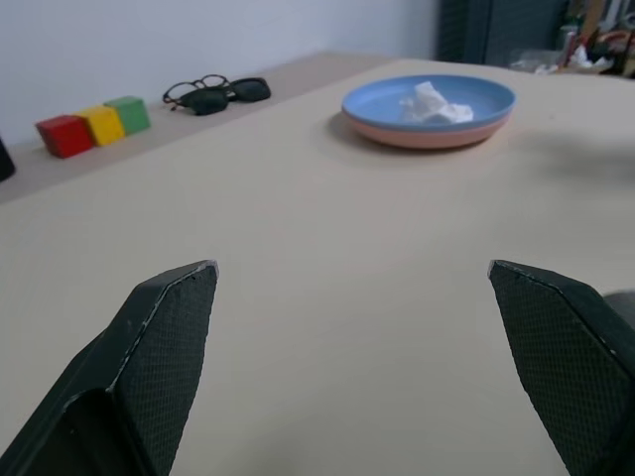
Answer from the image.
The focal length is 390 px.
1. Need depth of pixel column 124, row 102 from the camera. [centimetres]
Roughly 54.1cm
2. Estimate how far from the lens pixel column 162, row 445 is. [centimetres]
Roughly 6.7cm
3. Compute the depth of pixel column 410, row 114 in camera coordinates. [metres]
Roughly 0.462m
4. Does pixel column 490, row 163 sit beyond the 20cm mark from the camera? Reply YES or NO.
YES
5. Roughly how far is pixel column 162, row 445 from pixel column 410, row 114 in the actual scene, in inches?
Roughly 17.9in
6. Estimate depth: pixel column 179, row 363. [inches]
Roughly 3.0in
